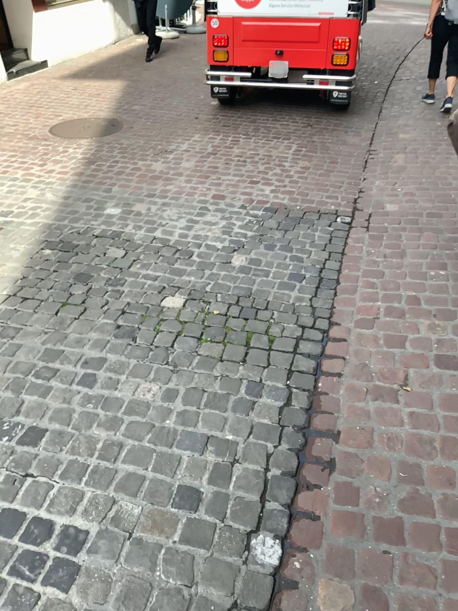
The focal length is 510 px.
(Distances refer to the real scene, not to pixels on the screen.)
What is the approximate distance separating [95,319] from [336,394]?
1181 mm

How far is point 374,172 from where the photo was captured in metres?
4.21

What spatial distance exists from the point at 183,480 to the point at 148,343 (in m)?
0.76

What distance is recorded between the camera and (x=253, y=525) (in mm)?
1581

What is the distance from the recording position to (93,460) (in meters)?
1.76

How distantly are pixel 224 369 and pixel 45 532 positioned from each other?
927 millimetres

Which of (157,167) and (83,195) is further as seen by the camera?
(157,167)

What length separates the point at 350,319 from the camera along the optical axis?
2.47m

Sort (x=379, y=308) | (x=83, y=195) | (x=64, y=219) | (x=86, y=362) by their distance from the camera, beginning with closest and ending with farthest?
1. (x=86, y=362)
2. (x=379, y=308)
3. (x=64, y=219)
4. (x=83, y=195)

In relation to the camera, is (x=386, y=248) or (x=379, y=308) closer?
(x=379, y=308)

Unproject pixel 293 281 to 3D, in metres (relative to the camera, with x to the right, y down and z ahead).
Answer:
(0.36, -0.09, 2.79)

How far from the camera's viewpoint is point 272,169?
422 centimetres

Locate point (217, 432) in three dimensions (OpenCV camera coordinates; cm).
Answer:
(-4, 49, 189)

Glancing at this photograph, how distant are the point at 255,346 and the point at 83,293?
96cm

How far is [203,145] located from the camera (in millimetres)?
4715

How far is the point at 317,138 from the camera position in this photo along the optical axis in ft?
16.2

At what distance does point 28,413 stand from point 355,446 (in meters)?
1.22

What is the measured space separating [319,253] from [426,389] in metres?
1.23

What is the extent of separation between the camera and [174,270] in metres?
2.88

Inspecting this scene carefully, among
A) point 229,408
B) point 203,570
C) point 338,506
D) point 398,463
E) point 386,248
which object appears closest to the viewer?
point 203,570

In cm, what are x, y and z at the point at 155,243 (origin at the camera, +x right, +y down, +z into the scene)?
(-45, -34, 314)

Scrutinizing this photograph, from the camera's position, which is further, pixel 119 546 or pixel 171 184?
pixel 171 184

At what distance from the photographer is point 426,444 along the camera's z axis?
70.9 inches
